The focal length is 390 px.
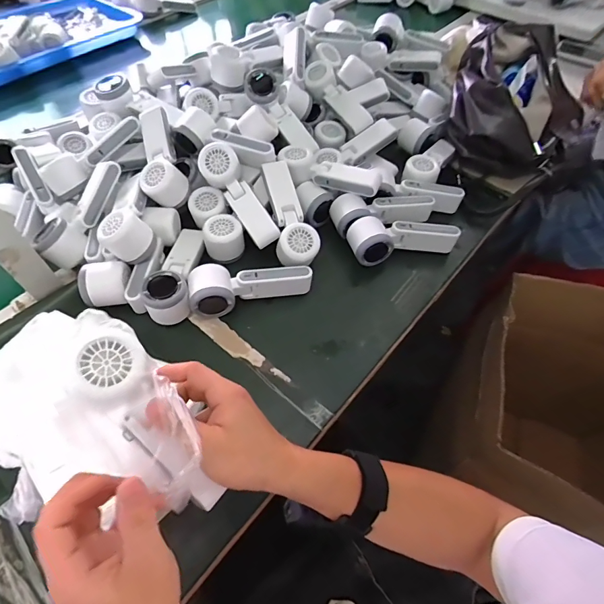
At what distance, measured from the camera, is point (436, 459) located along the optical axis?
3.878ft

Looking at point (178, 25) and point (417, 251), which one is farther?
point (178, 25)

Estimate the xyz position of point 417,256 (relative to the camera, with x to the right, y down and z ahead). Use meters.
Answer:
(0.184, -0.072, 0.621)

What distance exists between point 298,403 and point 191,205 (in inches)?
13.27

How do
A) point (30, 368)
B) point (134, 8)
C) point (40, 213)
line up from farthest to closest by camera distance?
point (134, 8), point (40, 213), point (30, 368)

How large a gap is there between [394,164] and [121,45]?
83.5 cm

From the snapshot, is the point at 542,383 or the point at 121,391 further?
the point at 542,383

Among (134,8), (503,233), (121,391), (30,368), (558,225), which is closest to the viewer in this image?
(121,391)

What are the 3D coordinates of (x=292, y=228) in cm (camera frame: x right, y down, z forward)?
(-1.3, -10.5, 55.5)

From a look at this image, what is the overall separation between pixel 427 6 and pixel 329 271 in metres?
1.015

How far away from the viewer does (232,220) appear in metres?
0.579

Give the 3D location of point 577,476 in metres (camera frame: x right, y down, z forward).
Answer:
(0.833, 0.529, 1.181)

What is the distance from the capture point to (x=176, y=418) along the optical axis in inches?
11.68

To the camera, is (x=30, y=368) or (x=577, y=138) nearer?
(x=30, y=368)

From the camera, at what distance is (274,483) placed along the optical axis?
0.307 metres

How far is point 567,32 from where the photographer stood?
989mm

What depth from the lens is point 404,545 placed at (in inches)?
14.05

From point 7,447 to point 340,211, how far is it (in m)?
0.508

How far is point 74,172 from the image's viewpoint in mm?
594

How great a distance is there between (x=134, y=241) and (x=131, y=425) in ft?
0.932

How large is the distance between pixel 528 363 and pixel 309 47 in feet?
3.083

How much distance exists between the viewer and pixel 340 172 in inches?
23.90

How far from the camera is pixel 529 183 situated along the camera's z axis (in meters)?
0.669
